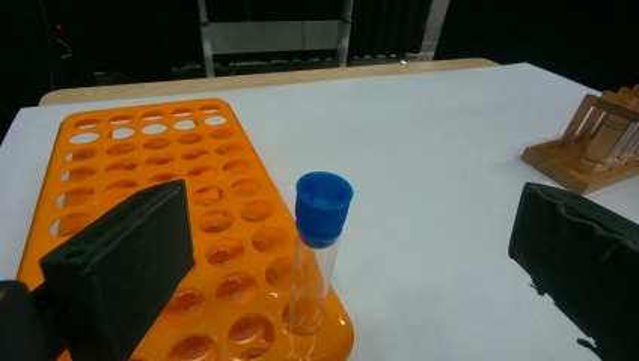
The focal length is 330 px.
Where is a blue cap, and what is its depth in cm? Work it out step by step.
Pixel: (324, 191)
Opposite edges: (324, 172), (324, 247)
Size in pixels = 247 - 172 = 75 px
Real size: about 2.3 cm
Depth = focal length * real size / size in pixels = 330 * 2.3 / 75 = 10.1 cm
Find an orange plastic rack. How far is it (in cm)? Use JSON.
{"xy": [127, 148], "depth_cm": 22.2}
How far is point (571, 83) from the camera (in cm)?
57.4
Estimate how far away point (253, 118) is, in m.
0.367
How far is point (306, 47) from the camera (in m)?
1.820
